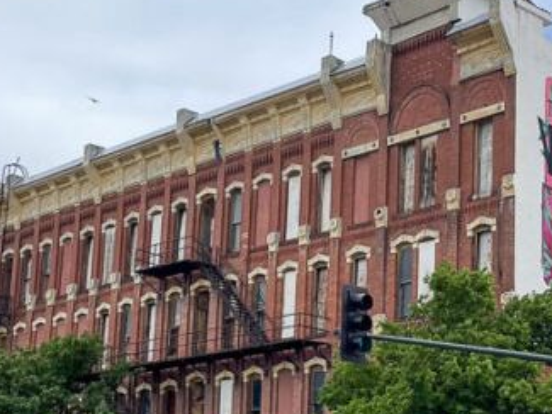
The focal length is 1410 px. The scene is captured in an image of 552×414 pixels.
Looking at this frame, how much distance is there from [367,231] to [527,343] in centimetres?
1395

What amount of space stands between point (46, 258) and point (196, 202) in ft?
37.2

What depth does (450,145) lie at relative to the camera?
4346 cm

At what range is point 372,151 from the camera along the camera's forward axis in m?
46.6

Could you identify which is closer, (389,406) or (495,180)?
(389,406)

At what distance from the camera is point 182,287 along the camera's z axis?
53772mm

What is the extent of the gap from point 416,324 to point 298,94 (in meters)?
15.9

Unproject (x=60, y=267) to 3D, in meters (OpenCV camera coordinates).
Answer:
(-8.94, 2.54, 61.60)

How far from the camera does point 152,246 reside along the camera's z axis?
183 ft

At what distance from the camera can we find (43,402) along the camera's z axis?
49.1 m

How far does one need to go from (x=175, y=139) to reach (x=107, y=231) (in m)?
5.94

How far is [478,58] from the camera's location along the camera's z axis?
4307 centimetres

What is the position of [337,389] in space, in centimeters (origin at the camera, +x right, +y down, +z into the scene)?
(150, 449, 3490)

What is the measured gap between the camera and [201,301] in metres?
53.4

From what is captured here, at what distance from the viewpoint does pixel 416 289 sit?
43.8 meters

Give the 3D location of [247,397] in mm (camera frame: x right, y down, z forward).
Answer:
(-960, 6559, 49216)

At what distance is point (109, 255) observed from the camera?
58.5 meters

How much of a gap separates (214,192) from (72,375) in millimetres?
8308

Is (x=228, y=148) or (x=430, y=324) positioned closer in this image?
(x=430, y=324)

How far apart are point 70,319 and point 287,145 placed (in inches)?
584

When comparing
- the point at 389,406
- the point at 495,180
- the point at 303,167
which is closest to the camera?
the point at 389,406

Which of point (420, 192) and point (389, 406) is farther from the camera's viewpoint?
point (420, 192)

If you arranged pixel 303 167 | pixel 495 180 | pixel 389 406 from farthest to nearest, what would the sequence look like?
pixel 303 167 > pixel 495 180 > pixel 389 406
